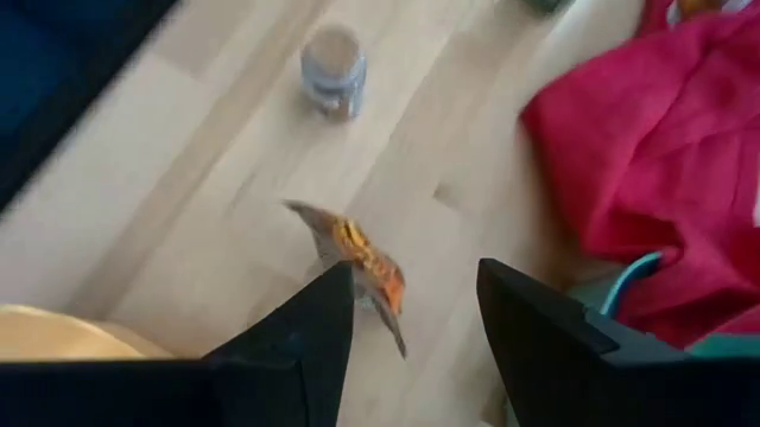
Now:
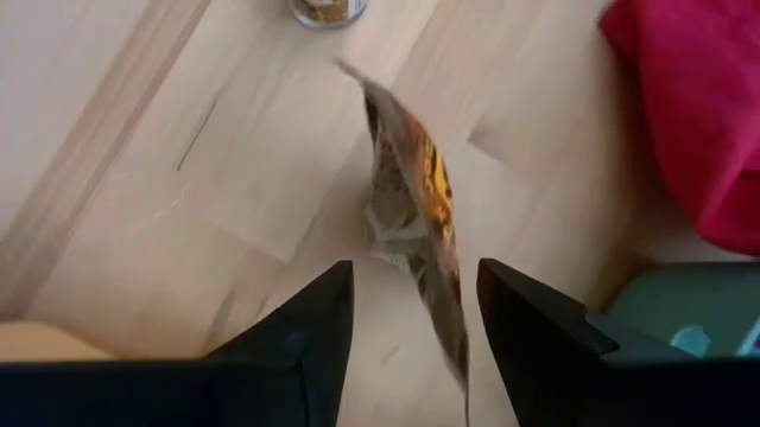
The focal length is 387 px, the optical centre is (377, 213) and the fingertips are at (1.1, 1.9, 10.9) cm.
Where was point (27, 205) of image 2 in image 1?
[115, 243]
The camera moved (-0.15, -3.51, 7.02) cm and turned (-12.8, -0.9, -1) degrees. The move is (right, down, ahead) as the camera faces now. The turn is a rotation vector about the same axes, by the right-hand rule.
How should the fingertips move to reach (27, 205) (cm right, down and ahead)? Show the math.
Same point in image 1: (115, 243)
Lens distortion: small
With the camera's turn undone = (115, 243) rotated by (12.8, 0.9, 1) degrees = (122, 152)
Parallax in x = 122 - 27 = 95 px
Pixels from centre = 122 - 377 = -255 px
Depth = (focal length * move right - pixels from centre * move ahead) / parallax = (387 * (-0.15) - (-255) * 7.02) / 95 = (-58.05 - (-1790.1)) / 95 = 1732.05 / 95 = 18.2 cm
Right of the camera ~ -16.7 cm
Down from the camera ~ -0.4 cm
From the fingertips = (right, down, depth) - fingertips = (-16.7, -0.4, 18.2) - (1.1, 1.9, 10.9) = (-17.8, -2.3, 7.3) cm
Between the fingers? no
